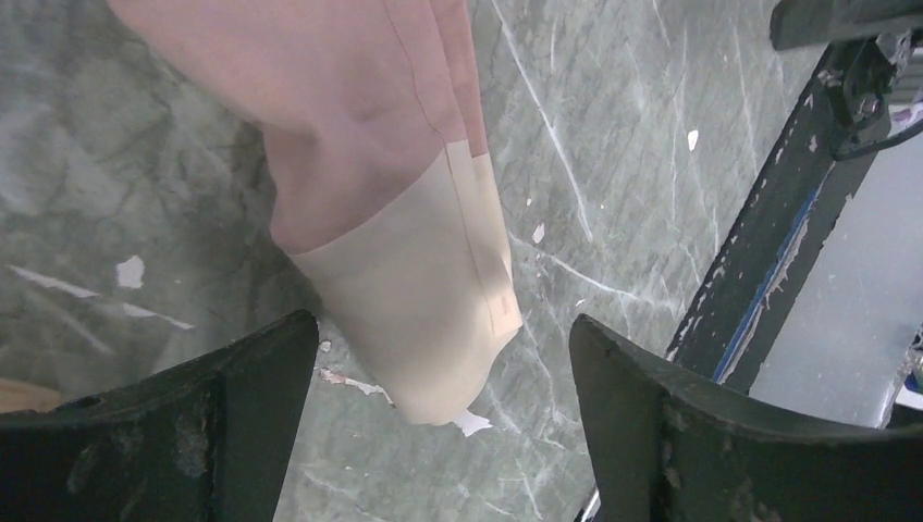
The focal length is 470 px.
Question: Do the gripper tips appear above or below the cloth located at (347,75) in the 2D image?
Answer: below

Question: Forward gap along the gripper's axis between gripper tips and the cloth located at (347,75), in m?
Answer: 0.033 metres

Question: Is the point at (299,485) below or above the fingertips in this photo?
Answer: below

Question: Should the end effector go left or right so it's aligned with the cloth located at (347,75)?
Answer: left

